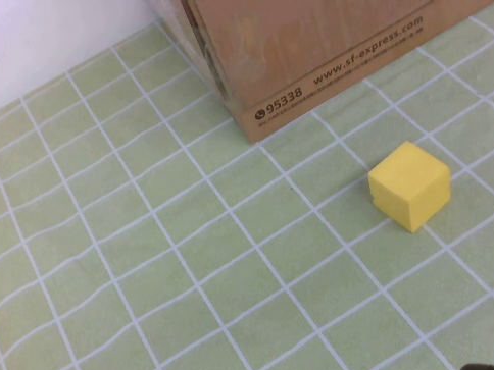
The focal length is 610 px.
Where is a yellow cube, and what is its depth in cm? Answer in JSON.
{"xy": [410, 185], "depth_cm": 38.0}
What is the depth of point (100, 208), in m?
0.485
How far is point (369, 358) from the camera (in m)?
0.366
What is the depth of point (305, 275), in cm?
40.6
